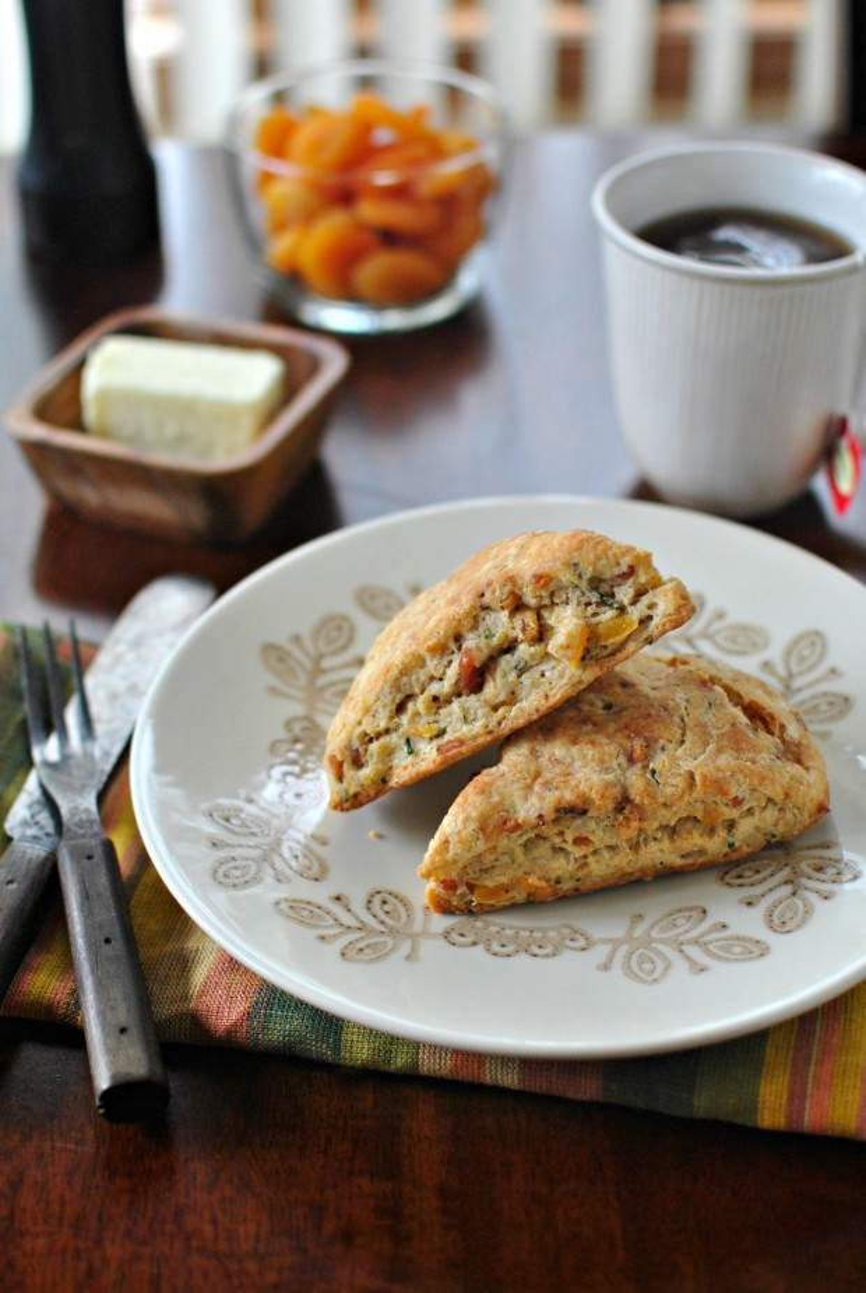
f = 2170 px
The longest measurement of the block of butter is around 6.5 centimeters.
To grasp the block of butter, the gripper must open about 3.8 centimeters.
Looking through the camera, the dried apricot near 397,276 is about 79.0 centimeters away.
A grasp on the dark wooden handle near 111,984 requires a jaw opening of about 1.5 centimeters.
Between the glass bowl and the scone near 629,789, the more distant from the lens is the glass bowl.
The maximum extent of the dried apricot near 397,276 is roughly 3.5 centimeters.
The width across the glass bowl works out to 10.6 centimeters.
